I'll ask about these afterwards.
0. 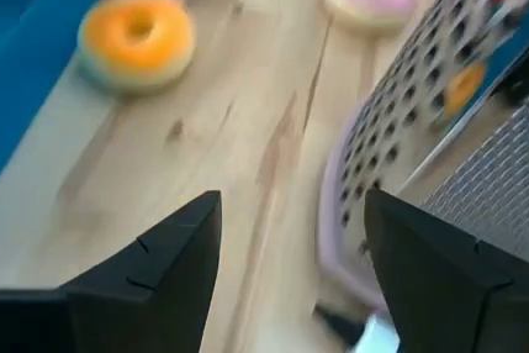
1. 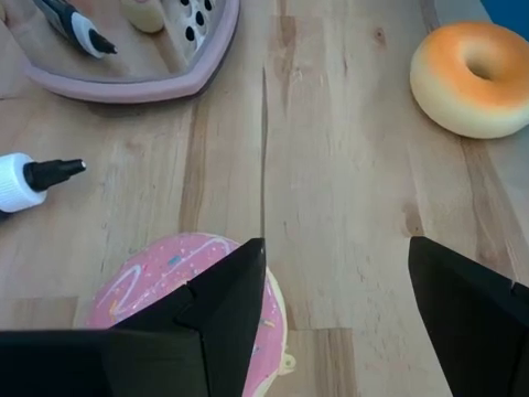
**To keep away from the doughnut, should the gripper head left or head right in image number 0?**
right

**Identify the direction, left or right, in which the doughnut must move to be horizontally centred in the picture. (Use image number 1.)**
left

